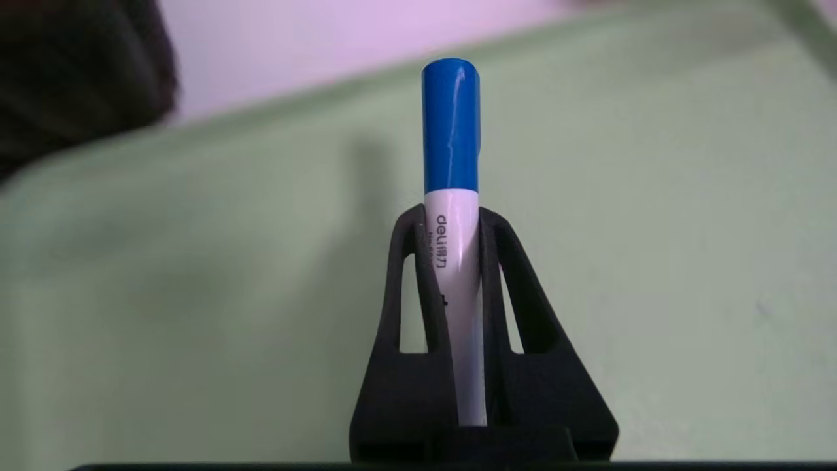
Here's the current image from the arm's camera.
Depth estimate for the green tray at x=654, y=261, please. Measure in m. I'd estimate 0.172 metres.
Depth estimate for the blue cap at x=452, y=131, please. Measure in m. I'd estimate 0.118 metres.
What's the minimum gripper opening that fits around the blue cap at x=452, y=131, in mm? I'd estimate 16 millimetres.
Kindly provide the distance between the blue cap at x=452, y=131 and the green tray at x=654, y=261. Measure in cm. That's roughly 11.0 centimetres.
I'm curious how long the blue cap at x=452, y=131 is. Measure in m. It's about 0.037 metres long.
